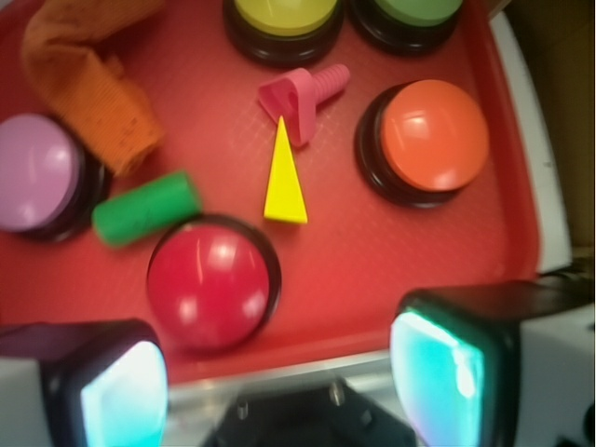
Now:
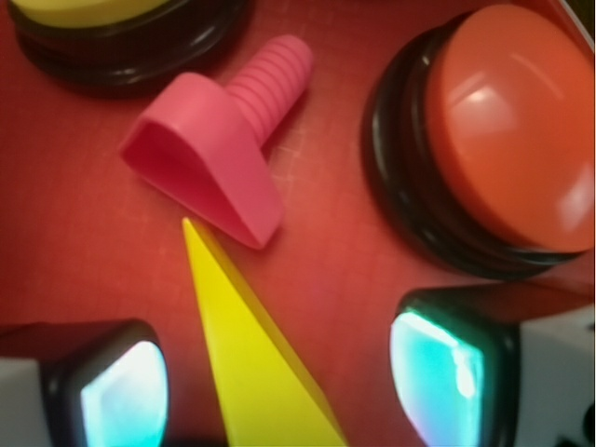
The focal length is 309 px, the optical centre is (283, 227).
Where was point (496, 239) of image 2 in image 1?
[395, 173]
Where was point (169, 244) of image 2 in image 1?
[260, 133]
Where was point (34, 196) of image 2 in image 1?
[208, 91]
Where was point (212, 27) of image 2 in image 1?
[313, 50]
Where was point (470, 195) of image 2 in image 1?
[387, 148]
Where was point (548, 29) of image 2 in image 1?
[455, 96]
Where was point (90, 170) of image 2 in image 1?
[237, 90]
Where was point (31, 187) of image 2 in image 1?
[207, 87]
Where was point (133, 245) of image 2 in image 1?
[245, 128]
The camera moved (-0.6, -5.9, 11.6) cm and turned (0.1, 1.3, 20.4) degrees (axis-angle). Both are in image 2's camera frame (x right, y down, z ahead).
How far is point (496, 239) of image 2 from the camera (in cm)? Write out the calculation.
Same point in image 1: (395, 173)
Lens distortion: too large to triangulate
Estimated depth ≈ 7.8 cm
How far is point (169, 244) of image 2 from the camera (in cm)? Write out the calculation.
Same point in image 1: (260, 133)
Lens distortion: small
Corrected for the turn = (260, 133) rotated by (-0.1, -1.3, -20.4) degrees = (222, 148)
Parallax in y = 148 − 244 = -96 px
Pixels from centre = 148 − 227 = -79 px
Depth = (focal length × move down − pixels from centre × move ahead) / parallax = (309 × (-5.9) − (-79) × 11.6) / (-96) = (-1823.1 − (-916.4)) / (-96) = -906.7 / (-96) = 9.4 cm
